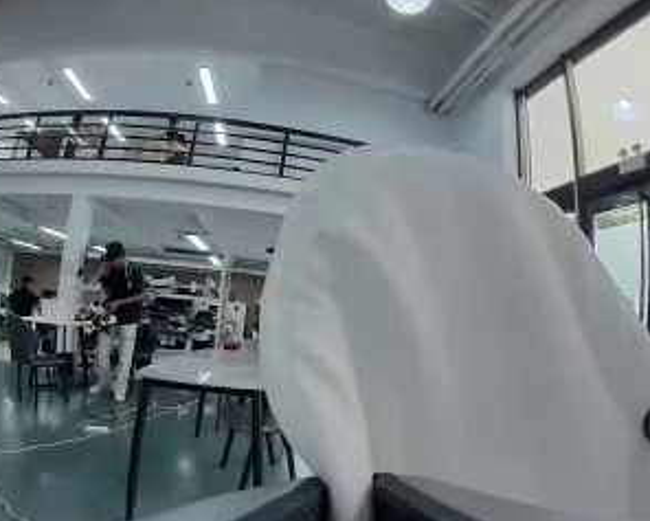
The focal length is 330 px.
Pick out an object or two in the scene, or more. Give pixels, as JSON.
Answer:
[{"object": "cushion", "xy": [464, 366]}]

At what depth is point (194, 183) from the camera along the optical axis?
12.617ft

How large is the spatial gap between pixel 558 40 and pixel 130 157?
5.27 m

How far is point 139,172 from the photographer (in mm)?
3659

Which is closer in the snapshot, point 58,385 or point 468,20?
point 58,385

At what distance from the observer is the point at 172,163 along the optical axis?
13.383 ft

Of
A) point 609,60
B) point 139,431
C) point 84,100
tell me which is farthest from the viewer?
point 84,100

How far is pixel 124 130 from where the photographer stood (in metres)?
4.13

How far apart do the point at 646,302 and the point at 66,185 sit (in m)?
5.97

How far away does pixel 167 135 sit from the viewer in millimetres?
4168

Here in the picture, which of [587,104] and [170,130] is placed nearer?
[587,104]

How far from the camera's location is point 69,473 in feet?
4.21

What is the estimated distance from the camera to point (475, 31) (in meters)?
3.96

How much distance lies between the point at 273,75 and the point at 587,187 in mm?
4192

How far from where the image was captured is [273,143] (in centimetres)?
439.1

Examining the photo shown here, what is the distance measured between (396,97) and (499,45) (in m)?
1.72

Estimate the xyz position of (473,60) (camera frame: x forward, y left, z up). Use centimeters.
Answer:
(370.8, -179.4, 257.2)

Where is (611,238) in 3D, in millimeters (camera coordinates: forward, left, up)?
(2358, -2512, 291)
